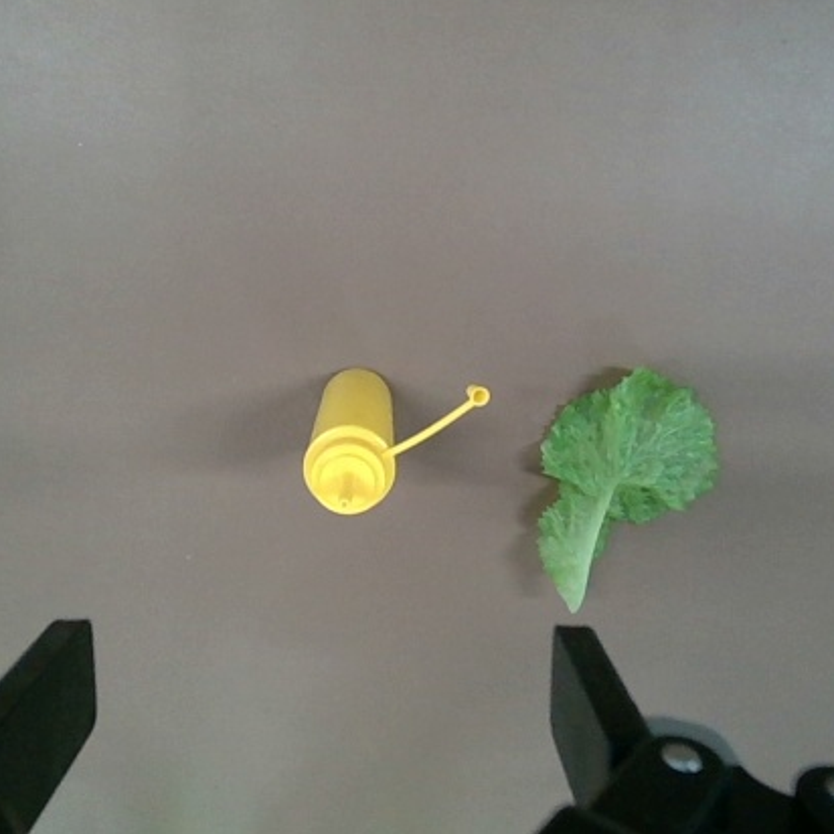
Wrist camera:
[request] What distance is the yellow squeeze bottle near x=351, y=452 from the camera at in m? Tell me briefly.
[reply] 0.39 meters or so.
